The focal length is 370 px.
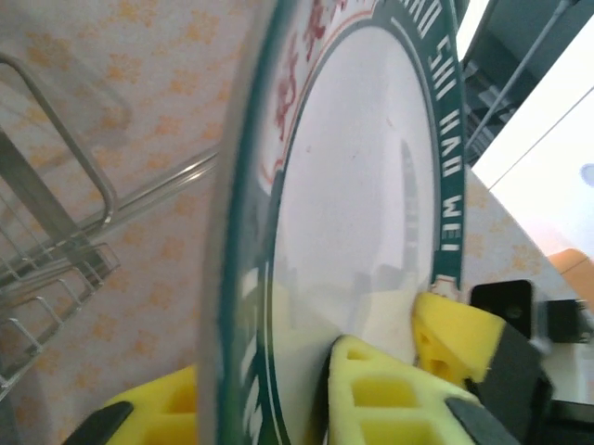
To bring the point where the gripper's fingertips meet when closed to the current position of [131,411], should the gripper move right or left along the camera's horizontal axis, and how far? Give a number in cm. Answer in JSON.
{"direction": "left", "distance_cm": 2.8}

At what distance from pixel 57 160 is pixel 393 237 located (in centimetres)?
61.8

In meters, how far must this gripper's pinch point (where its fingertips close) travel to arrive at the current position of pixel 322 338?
0.009

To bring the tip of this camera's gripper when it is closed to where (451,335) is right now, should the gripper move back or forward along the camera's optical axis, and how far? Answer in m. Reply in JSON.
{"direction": "forward", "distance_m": 0.055}

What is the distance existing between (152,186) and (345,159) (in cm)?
71.1

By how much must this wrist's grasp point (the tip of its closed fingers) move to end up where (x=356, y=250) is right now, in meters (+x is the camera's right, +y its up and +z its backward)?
(0.018, 0.026, -0.018)

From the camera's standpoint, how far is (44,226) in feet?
1.208

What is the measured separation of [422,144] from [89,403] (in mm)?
764

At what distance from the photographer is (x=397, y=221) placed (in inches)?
5.51

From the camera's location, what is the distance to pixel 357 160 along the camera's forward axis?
11.0 centimetres

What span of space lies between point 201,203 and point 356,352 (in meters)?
0.709

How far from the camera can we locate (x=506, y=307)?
0.723 ft

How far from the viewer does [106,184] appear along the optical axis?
378mm

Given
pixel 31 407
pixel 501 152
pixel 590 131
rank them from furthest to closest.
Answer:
1. pixel 501 152
2. pixel 590 131
3. pixel 31 407

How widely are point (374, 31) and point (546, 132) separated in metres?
2.242

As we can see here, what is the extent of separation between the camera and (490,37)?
2480 mm

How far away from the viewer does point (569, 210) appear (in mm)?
1964

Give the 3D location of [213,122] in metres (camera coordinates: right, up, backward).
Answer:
(-0.150, 0.192, -0.695)

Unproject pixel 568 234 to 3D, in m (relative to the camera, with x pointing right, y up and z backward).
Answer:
(1.560, -0.060, -2.043)

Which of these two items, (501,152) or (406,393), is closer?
(406,393)

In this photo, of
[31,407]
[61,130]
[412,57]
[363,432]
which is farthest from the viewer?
[31,407]

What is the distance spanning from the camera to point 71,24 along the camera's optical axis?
0.422 meters

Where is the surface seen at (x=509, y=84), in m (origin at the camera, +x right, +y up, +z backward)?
(1.303, 0.834, -2.174)

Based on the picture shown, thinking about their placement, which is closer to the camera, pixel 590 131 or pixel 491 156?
pixel 590 131

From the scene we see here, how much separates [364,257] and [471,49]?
2405 mm

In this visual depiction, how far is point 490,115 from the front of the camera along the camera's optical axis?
2.459 m

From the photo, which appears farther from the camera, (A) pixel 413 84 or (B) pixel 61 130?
(B) pixel 61 130
